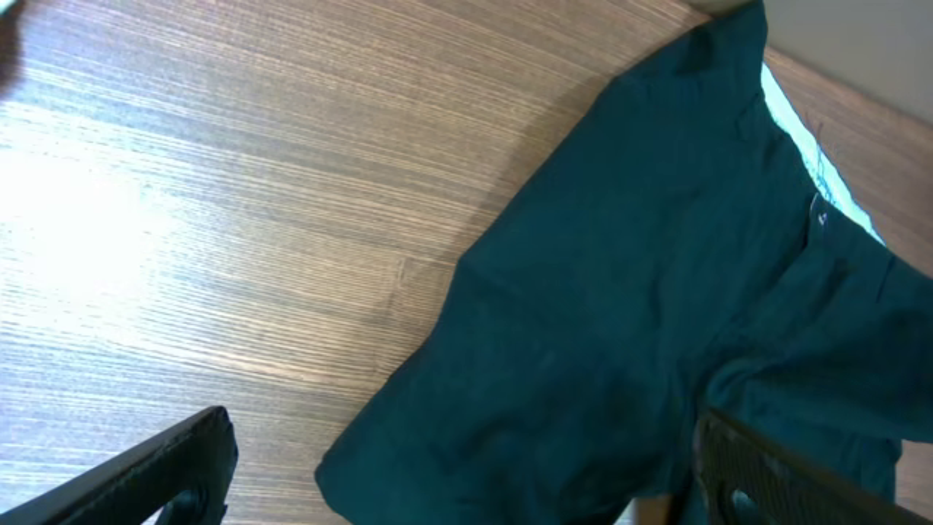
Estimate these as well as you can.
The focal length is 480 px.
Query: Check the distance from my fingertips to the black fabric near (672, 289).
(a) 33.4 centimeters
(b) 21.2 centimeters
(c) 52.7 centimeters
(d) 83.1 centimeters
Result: a
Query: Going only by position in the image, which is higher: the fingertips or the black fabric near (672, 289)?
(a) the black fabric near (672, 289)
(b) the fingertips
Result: a
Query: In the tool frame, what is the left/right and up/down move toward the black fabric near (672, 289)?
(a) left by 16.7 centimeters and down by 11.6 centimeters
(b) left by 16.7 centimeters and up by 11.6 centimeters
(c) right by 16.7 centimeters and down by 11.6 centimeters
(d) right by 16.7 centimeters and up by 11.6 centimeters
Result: c
